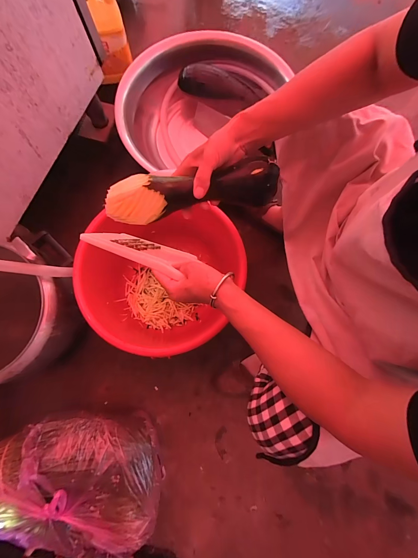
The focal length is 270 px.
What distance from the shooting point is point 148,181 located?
430 mm

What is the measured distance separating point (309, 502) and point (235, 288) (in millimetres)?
750

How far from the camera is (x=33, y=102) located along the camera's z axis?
0.638 metres

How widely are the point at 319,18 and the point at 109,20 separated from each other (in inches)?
33.69

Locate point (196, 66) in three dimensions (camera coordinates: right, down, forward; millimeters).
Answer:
(-40, -696, 869)

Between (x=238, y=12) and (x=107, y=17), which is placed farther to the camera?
(x=238, y=12)

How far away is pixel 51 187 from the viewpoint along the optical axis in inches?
37.93

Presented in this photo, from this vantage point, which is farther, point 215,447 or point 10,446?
point 215,447

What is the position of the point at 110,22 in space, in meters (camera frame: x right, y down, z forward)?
(-0.308, -0.804, 0.831)

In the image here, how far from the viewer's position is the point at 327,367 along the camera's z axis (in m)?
0.308

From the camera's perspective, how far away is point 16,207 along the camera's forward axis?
0.711 meters

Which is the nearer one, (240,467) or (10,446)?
(10,446)

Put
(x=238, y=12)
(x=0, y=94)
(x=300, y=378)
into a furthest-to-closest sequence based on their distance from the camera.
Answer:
(x=238, y=12) → (x=0, y=94) → (x=300, y=378)

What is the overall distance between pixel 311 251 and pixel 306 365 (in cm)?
29.8

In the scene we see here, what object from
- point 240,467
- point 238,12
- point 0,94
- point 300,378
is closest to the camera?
point 300,378

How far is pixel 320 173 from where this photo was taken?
1.641ft

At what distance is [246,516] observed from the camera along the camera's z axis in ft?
2.389

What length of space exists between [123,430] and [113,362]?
0.260 m

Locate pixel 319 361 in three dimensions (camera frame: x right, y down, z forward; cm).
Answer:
(13.1, 9.8, 31.6)

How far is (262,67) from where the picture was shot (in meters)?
0.887

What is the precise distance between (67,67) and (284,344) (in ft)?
2.840

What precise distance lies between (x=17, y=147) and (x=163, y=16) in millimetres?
1063

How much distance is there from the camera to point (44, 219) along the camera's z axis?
3.201ft
